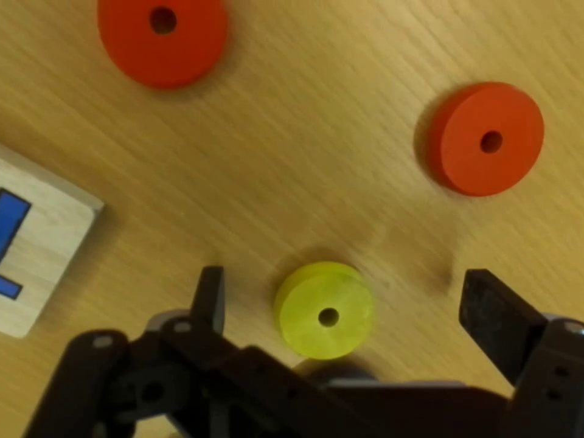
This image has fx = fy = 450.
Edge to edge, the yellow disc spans 4cm.
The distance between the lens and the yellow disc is 16cm.
